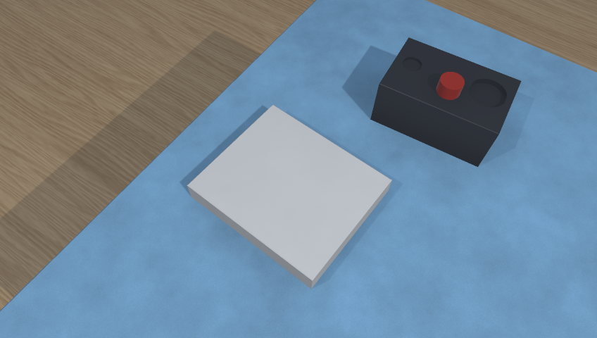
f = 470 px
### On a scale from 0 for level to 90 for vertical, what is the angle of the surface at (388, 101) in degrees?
around 90°

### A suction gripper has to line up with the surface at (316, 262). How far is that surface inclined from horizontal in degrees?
around 0°

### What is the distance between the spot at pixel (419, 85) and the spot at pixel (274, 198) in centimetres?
around 16 cm

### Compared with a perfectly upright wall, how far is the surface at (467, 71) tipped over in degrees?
around 90°

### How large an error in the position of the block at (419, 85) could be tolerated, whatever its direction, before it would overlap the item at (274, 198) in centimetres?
around 6 cm

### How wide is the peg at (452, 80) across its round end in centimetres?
around 2 cm

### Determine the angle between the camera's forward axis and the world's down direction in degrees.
around 32°

